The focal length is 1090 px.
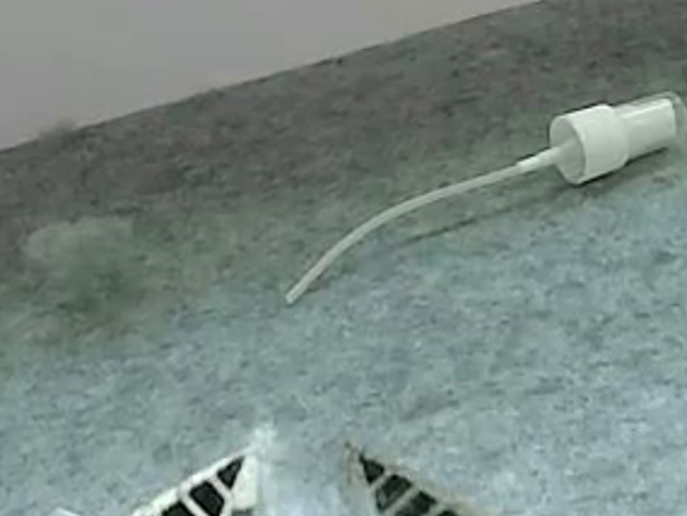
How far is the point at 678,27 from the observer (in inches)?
17.15

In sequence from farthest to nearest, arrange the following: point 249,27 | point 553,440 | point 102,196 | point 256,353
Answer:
point 249,27, point 102,196, point 256,353, point 553,440

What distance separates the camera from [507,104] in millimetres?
412

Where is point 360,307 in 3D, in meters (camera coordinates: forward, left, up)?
(0.332, -0.005, -0.015)

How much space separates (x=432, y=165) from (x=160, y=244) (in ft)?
0.33

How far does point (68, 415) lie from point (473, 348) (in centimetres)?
12.0

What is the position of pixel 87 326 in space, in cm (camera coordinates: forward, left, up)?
(35.0, 8.3, -2.2)

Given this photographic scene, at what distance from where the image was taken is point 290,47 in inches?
18.44

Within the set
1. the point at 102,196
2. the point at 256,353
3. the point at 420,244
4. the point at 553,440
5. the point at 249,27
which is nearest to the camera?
the point at 553,440

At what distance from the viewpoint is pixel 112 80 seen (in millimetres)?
459

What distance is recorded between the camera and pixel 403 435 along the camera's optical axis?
28.6 centimetres

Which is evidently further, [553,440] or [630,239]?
[630,239]

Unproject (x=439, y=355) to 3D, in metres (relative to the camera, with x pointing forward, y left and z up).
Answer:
(0.308, -0.027, -0.028)

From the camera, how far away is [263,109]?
1.462ft

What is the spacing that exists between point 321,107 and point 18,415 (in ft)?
0.60

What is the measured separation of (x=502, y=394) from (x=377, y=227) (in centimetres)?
9.3

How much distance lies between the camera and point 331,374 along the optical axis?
0.31m

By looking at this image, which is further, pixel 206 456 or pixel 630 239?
pixel 630 239

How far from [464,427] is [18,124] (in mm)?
265

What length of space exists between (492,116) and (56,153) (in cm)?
17.9

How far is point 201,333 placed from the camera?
0.34 m

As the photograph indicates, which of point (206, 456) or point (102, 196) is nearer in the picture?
point (206, 456)

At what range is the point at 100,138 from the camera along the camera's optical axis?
454 millimetres
